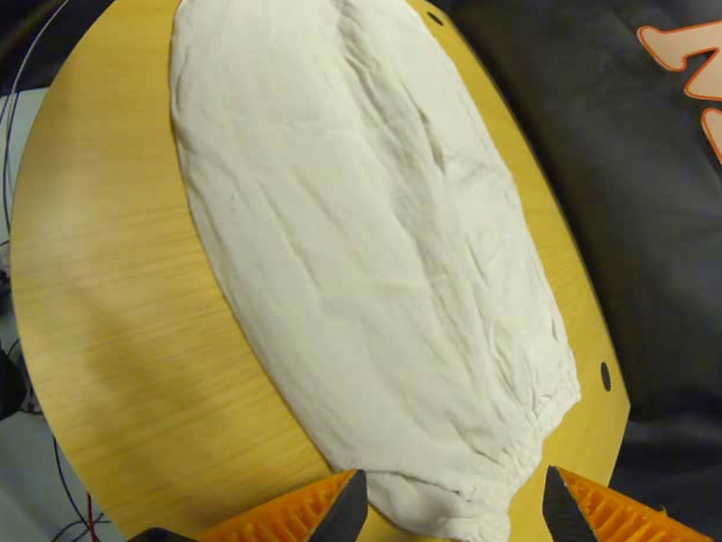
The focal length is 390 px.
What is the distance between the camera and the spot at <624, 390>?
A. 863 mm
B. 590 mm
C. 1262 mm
B
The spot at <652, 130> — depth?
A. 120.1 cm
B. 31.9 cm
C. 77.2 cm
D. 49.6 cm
D
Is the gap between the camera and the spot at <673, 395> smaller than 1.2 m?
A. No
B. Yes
B
